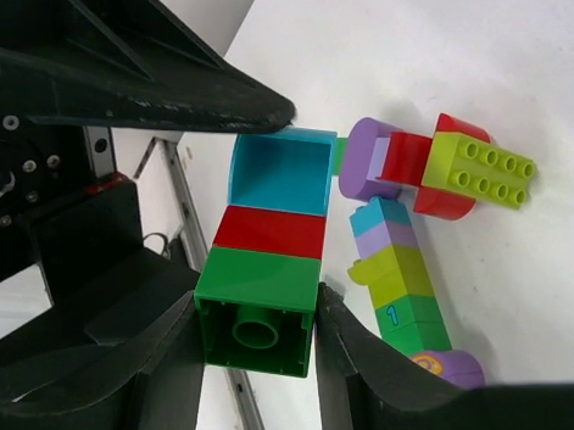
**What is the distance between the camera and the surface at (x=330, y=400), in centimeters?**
9.5 centimeters

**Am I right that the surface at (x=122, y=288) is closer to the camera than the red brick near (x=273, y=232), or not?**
No

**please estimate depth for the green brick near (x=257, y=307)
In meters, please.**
0.130 meters

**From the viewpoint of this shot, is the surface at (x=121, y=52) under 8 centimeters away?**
No

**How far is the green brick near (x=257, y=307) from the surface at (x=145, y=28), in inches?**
3.9 inches

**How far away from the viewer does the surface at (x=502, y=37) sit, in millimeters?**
331 millimeters

